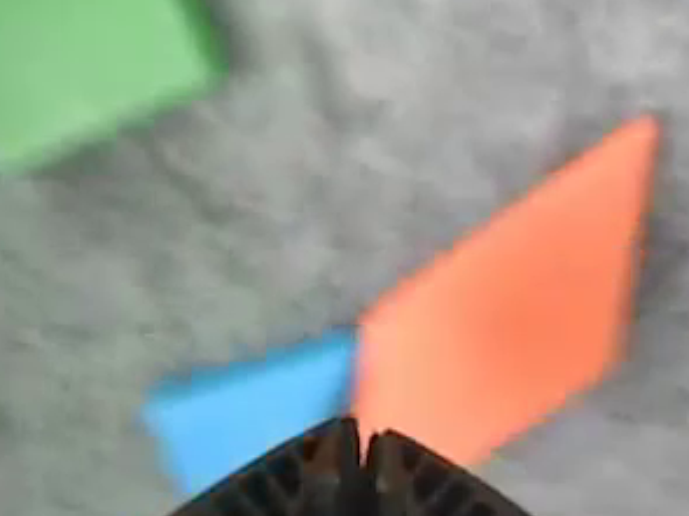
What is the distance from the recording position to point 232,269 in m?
0.163

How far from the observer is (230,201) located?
0.526ft

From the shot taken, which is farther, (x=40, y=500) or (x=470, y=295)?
(x=40, y=500)

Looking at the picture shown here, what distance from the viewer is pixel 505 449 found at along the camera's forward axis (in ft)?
0.538

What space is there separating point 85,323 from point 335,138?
50 millimetres

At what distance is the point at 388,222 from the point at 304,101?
22 mm

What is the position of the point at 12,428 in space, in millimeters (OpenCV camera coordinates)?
(-54, 28, 176)

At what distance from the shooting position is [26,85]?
0.151 m

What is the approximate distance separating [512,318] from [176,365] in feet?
0.176

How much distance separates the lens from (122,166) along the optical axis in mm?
161

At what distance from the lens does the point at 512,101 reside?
15.0 centimetres

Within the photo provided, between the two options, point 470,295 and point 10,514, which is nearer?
point 470,295

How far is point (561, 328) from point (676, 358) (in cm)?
1.9

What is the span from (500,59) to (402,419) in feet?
0.182

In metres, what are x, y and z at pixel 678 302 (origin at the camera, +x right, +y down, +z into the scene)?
(0.049, 0.007, 0.154)

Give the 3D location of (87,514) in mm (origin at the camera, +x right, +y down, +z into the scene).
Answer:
(-42, 43, 178)

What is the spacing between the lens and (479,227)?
155mm

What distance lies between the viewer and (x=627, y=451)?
16.1cm

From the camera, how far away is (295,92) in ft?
0.506

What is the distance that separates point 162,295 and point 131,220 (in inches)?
0.49

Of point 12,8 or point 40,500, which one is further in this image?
point 40,500
